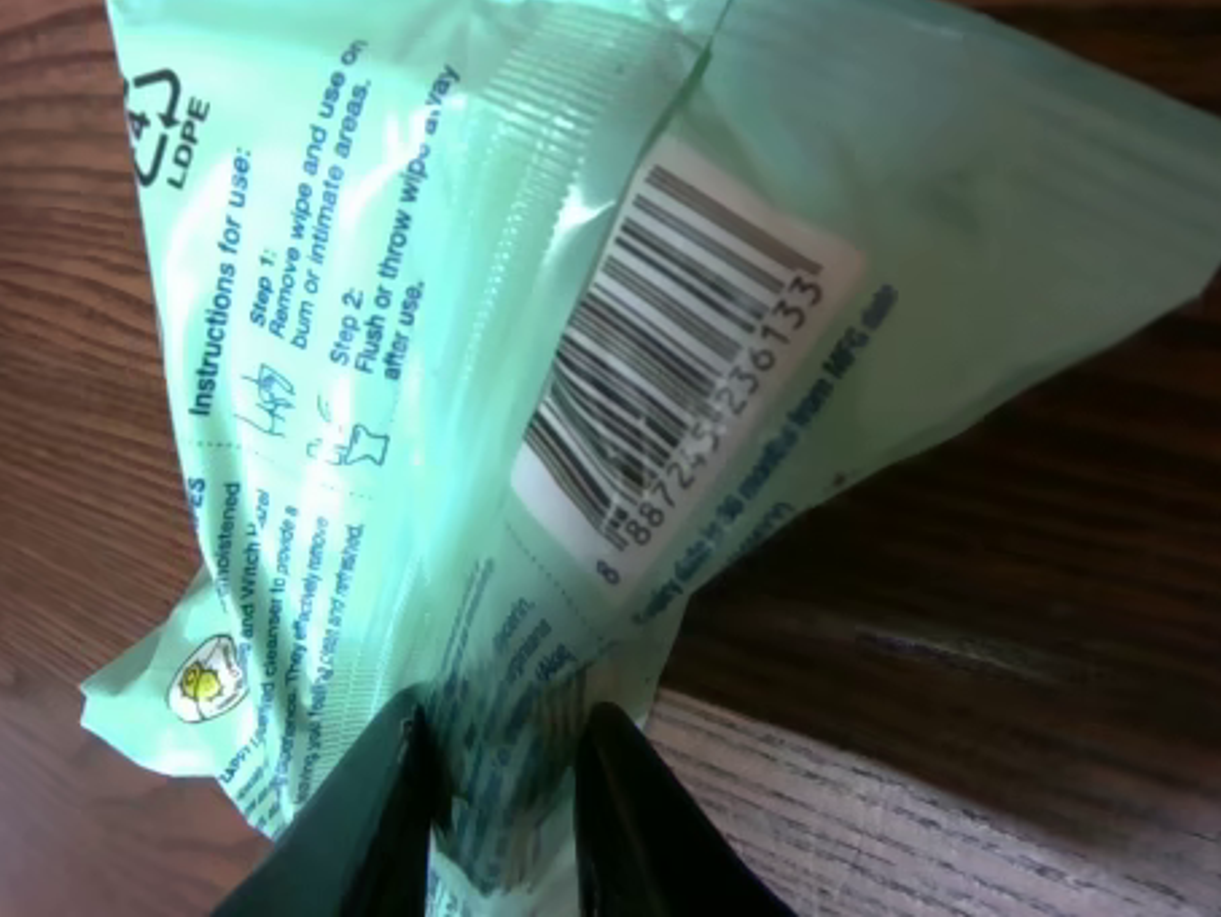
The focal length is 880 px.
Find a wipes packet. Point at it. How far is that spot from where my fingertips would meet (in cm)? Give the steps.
Where the fingertips would meet: pixel (501, 749), depth ~ 9.5 cm
Wipes packet: pixel (926, 205), depth ~ 7.2 cm
Forward = object depth - fingertip depth = 7.2 - 9.5 = -2.3 cm
Right of the fingertips ~ 3.5 cm
Down from the fingertips ~ -5.3 cm
Straight-line distance = sqrt(forward**2 + right**2 + down**2) = sqrt((-2.3)**2 + 3.5**2 + (-5.3)**2) = 6.8 cm
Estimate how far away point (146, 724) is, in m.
0.123
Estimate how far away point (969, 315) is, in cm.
7.3
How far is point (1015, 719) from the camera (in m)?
0.084
